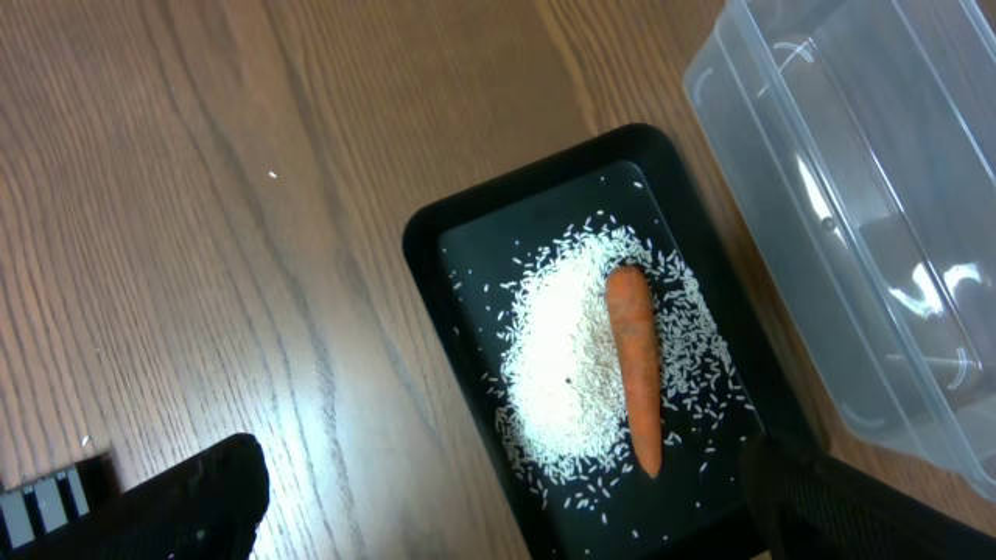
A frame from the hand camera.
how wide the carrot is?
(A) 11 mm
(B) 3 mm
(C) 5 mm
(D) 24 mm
(D) 24 mm
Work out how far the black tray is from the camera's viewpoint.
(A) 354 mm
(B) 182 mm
(A) 354 mm
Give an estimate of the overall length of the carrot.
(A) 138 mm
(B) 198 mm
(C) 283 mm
(A) 138 mm
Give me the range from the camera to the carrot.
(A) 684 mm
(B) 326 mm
(B) 326 mm
